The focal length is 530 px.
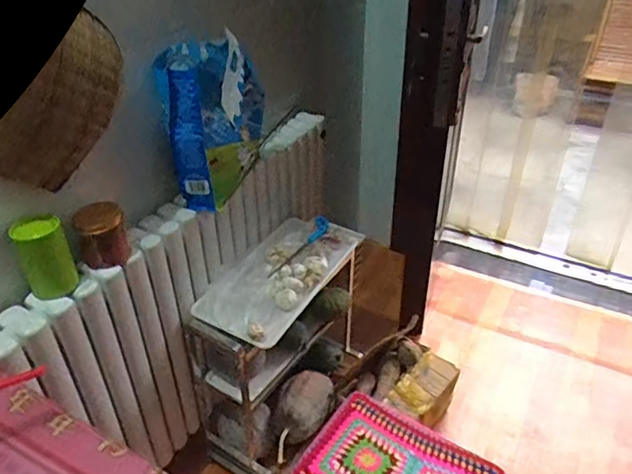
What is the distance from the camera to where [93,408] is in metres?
1.097

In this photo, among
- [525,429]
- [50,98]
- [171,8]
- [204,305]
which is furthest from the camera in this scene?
[525,429]

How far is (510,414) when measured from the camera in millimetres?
1712

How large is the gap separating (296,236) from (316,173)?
0.279 meters

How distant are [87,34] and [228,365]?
33.18 inches

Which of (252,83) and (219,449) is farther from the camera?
(219,449)

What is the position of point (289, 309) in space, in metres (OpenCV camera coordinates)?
(-0.066, 0.179, 1.317)

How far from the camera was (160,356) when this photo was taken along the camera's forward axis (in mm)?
1275

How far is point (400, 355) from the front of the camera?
1.710 metres

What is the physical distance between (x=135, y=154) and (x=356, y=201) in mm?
1665

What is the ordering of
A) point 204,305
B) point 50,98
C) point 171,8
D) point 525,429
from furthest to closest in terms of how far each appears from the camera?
point 525,429, point 204,305, point 171,8, point 50,98

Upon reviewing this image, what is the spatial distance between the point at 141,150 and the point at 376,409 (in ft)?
2.538

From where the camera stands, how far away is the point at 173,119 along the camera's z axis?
1.145 metres

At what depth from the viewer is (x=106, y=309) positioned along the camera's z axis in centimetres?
106.9

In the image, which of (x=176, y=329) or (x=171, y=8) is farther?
(x=176, y=329)

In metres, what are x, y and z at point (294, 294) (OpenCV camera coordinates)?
(-0.054, 0.144, 1.318)

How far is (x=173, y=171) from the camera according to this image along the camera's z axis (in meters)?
1.186

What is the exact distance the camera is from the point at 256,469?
146.5 centimetres

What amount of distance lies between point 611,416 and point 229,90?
62.11 inches

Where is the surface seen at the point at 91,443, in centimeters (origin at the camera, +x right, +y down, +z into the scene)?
(-30.7, 28.3, 72.3)

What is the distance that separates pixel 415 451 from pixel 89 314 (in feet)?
2.374

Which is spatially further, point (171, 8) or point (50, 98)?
point (171, 8)

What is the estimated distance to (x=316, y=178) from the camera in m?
1.706
